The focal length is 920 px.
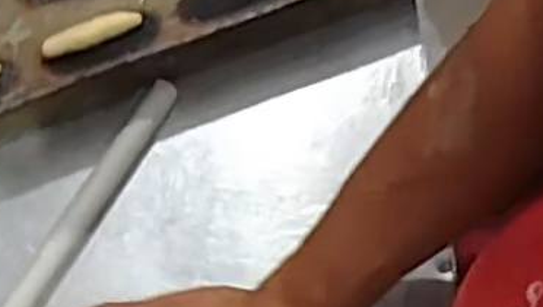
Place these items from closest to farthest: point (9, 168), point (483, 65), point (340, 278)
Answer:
point (483, 65)
point (340, 278)
point (9, 168)

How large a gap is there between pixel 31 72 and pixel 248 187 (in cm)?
18.5

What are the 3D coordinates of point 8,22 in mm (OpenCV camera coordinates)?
(-199, -99, 681)

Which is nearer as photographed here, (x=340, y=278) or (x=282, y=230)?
(x=340, y=278)

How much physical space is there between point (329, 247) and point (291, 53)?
7.55 inches

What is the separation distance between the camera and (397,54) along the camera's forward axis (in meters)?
0.694

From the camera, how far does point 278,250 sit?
2.091 feet

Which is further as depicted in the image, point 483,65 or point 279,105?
point 279,105

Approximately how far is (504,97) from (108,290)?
0.966 feet

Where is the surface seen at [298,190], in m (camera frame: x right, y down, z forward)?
(0.019, 0.027, 0.655)

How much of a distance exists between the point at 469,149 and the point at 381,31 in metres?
0.231

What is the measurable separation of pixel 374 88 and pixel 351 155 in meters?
0.054

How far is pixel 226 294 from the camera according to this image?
583 mm

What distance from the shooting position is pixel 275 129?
669 millimetres

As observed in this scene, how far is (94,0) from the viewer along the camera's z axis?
699mm

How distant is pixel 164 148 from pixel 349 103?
13.8 centimetres

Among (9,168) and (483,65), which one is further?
(9,168)

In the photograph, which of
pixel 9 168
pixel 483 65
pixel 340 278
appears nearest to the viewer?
pixel 483 65

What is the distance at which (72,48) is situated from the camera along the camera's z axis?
2.217ft

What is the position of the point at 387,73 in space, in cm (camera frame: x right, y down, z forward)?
(8.3, -5.7, 68.1)

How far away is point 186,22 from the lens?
69.6 centimetres

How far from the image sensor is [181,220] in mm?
640

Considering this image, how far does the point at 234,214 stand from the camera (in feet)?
2.119
